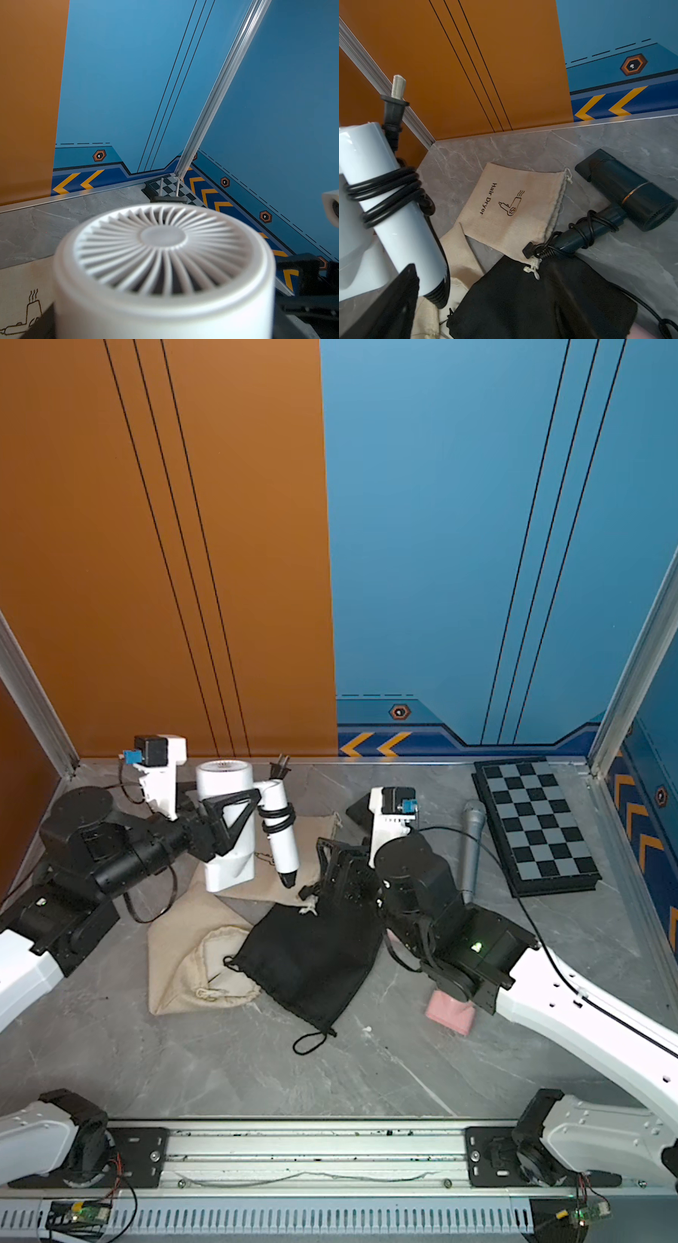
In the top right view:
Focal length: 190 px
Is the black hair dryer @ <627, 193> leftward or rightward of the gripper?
I'm going with right.
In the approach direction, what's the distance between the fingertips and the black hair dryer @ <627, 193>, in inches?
Something like 7.9 in.
